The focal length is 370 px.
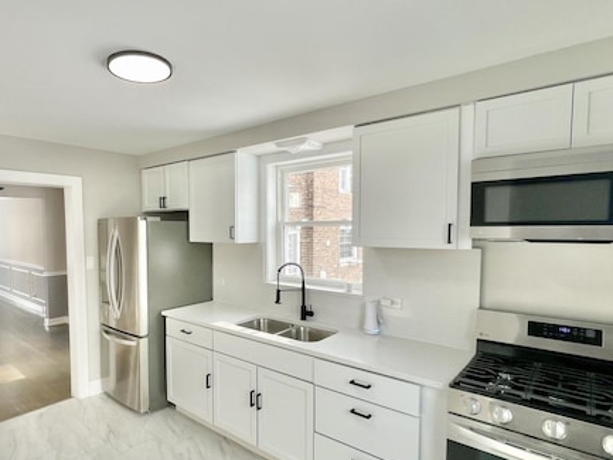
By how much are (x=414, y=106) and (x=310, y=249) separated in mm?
1379

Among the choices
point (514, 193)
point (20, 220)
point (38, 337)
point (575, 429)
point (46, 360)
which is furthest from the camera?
point (20, 220)

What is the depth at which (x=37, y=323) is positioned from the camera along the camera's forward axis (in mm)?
5804

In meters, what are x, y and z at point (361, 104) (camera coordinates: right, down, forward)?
(0.32, -0.78, 2.47)

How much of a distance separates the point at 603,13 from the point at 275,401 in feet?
8.21

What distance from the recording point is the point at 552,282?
2.11 metres

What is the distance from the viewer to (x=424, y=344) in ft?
7.98

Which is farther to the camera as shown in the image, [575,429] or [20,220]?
[20,220]

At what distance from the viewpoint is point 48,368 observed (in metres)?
3.91

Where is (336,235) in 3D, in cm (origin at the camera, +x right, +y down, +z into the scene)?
(21, 5, 304)

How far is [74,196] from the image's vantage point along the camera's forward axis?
3.34m

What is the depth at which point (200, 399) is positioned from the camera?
287 centimetres

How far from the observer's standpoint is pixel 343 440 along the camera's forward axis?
214 centimetres

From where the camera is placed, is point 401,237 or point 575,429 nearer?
point 575,429

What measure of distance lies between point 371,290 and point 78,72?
87.4 inches

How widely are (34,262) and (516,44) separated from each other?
773 cm

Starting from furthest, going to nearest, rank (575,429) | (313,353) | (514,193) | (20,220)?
(20,220)
(313,353)
(514,193)
(575,429)

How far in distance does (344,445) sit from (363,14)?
2.15 m

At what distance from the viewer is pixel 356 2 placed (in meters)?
1.46

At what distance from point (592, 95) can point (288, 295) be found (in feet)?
7.25

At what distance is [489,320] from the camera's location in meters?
2.20

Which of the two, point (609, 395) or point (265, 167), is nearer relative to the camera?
point (609, 395)

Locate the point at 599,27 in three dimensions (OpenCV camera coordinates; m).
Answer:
(1.17, -0.82, 1.75)
